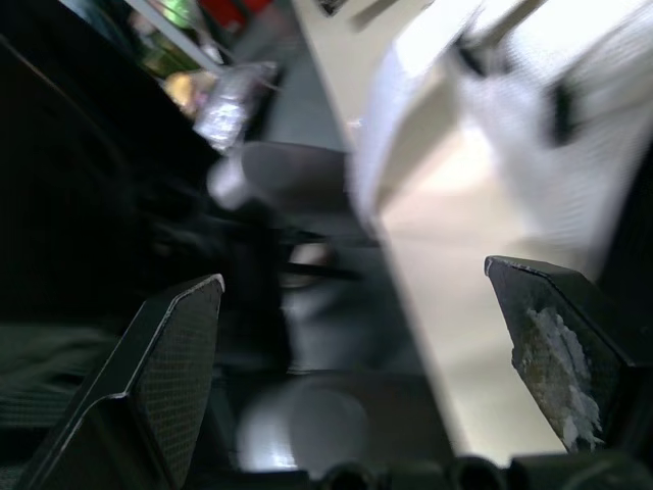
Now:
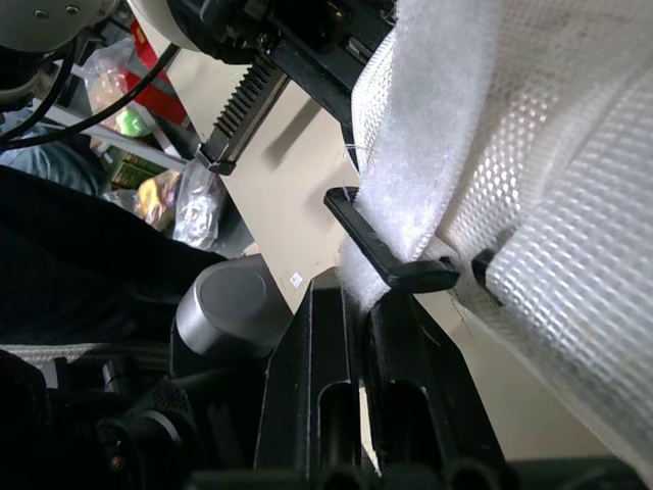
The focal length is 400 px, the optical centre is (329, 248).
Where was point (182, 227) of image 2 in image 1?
[208, 129]
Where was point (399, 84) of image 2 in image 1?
out of view
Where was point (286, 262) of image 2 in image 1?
[357, 123]
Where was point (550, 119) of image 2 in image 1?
out of view
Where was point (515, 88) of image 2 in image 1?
out of view
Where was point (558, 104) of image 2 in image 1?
out of view
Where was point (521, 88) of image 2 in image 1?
out of view
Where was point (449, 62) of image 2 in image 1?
out of view
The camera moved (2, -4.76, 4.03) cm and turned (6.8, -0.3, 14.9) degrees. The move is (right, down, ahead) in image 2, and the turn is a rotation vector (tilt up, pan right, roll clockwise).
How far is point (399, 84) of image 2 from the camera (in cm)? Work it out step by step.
Same point in image 1: out of view, so can't triangulate
Depth ≈ 6.3 cm
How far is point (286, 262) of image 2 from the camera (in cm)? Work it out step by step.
Same point in image 1: (357, 123)
Lens distortion: small
Without the rotation = (357, 123) rotated by (-6.8, 0.3, -14.9) degrees = (332, 170)
Shift in y = 170 − 262 = -92 px
Pixels from centre = 170 − 248 = -78 px
Depth = (focal length × move down − pixels from centre × move ahead) ÷ shift = (400 × (-4.76) − (-78) × 4.03) ÷ (-92) = (-1904 − (-314.34)) ÷ (-92) = -1589.66 ÷ (-92) = 17.3 cm
